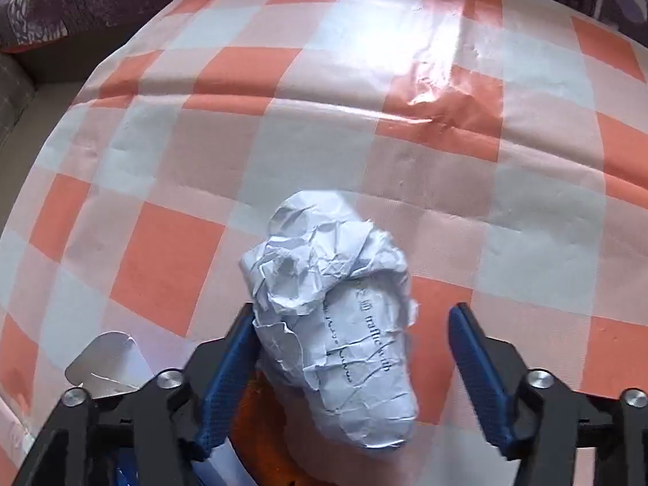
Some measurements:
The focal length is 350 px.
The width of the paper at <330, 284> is 4.8 cm.
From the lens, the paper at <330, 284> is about 9.9 cm away.
